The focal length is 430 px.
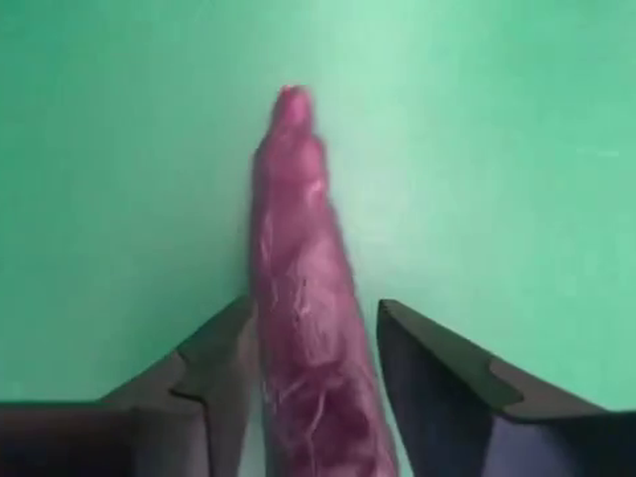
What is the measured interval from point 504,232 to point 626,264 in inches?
1.83

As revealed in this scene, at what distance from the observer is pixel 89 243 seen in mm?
143

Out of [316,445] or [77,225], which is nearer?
[316,445]

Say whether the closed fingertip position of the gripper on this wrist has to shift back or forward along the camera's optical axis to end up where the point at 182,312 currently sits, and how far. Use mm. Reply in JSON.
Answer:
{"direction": "forward", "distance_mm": 35}

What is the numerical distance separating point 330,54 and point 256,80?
0.030 m

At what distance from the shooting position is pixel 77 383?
0.452ft

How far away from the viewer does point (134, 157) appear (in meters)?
0.148

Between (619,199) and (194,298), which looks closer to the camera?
(194,298)

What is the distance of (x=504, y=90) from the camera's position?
6.54 inches

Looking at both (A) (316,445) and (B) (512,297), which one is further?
(B) (512,297)

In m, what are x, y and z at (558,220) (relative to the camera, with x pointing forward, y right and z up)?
(0.163, 0.088, 0.007)

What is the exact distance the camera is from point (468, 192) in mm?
160

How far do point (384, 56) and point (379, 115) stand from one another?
0.023m

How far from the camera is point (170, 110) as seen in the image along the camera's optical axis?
0.495 ft

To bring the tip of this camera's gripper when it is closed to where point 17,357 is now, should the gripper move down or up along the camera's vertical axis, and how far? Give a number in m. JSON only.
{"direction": "down", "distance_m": 0.022}

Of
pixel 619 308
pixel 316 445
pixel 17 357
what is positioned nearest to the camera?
pixel 316 445

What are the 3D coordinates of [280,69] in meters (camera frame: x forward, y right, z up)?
(0.157, -0.014, 0.063)

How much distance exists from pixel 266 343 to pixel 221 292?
0.037 meters

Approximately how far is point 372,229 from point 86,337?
107 millimetres

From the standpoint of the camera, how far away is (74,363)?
0.138 metres

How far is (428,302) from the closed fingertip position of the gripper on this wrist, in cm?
5.9

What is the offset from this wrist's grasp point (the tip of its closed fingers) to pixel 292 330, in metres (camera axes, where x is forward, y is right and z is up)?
(0.005, -0.008, -0.006)

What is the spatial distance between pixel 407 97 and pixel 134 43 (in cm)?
10.3

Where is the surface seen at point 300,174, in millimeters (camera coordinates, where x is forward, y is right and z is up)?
(132, -6, 20)

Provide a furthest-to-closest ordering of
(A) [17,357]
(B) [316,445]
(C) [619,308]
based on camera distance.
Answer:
(C) [619,308], (A) [17,357], (B) [316,445]

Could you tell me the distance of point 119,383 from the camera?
0.140 metres

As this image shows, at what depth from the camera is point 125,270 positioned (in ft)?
0.471
